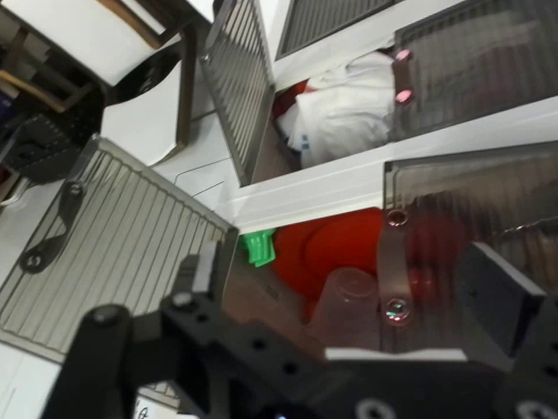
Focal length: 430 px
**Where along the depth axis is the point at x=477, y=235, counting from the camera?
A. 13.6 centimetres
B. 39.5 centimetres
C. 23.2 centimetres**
B

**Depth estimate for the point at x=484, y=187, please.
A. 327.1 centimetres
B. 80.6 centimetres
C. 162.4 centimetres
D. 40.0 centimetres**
D

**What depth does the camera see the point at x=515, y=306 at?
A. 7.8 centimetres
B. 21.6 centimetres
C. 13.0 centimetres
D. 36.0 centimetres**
C

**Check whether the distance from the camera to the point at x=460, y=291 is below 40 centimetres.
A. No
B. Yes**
B

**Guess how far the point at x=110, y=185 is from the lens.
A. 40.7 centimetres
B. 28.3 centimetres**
A

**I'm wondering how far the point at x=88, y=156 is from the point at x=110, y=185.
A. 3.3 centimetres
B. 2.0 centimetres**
A

